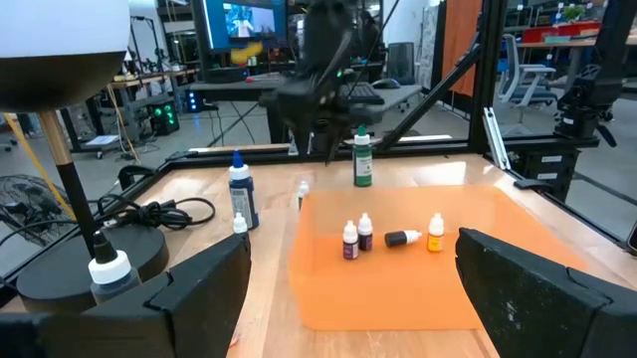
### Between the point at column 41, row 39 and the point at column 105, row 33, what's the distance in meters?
0.047

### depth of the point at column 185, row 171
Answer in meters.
0.727

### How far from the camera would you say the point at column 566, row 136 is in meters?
0.713

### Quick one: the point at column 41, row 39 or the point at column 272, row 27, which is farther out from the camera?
point at column 272, row 27

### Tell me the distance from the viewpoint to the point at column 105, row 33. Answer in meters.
0.280

